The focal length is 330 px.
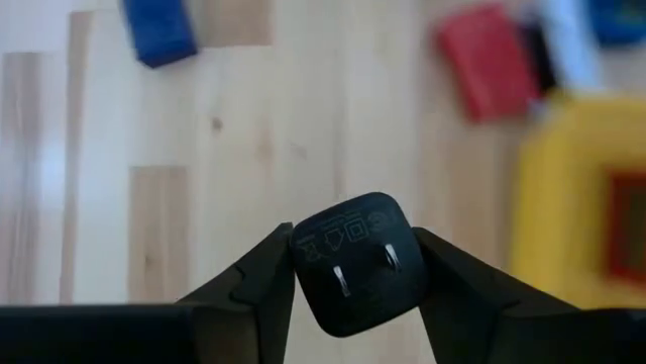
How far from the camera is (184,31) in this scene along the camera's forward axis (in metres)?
0.19

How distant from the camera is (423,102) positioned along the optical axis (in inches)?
7.64

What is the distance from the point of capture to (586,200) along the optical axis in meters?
0.18

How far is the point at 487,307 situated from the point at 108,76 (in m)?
0.24

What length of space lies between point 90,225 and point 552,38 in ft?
0.92

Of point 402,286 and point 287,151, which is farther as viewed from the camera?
point 287,151

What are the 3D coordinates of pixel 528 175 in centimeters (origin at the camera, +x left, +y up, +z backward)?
(-10.5, 0.4, -16.7)

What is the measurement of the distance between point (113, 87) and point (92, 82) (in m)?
0.01

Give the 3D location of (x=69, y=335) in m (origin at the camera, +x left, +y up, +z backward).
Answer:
(0.028, -0.017, -0.036)

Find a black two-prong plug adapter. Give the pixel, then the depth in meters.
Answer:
(360, 260), 0.085 meters

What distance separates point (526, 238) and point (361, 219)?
126 mm

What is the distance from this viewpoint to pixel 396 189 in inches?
7.60

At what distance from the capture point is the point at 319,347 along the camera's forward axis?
7.56 inches

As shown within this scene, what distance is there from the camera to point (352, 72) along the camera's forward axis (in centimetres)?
19.8

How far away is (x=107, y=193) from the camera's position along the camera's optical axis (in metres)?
0.20

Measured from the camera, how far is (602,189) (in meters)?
0.18

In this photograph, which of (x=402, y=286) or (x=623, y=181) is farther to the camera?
(x=623, y=181)

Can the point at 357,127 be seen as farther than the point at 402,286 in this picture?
Yes
